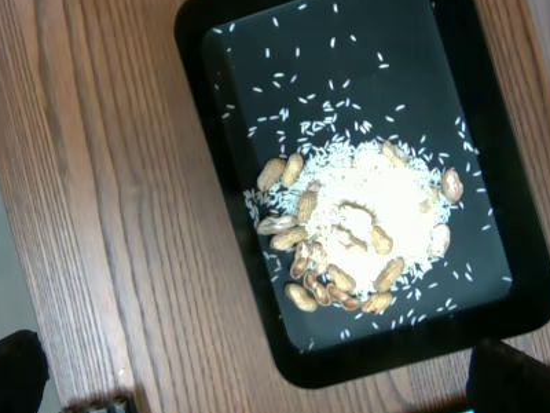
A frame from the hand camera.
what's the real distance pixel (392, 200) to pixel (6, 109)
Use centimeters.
29.8 centimeters
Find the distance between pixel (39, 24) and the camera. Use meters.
0.328 meters
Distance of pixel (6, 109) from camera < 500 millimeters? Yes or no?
yes
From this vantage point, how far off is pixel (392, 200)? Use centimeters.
31.8 centimeters
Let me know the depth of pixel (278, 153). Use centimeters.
32.4 centimeters
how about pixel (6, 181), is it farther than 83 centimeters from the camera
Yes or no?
no
